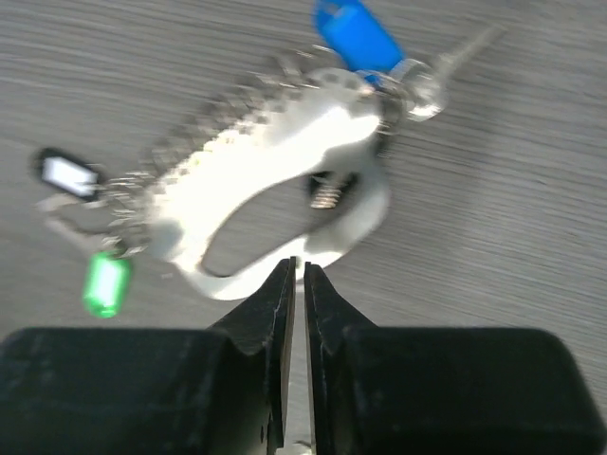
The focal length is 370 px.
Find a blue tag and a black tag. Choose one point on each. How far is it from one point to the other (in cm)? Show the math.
Blue tag: at (346, 26), depth: about 16.7 cm
Black tag: at (58, 168), depth: about 21.5 cm
Difference in the image plane: about 17.3 cm
Depth difference = 21.5 - 16.7 = 4.8 cm
Distance = sqrt(difference in the image plane^2 + depth difference^2) = sqrt(17.3^2 + 4.8^2) = 18.0 cm
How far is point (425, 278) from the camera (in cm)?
18.8
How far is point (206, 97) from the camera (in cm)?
19.0
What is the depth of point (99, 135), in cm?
20.6
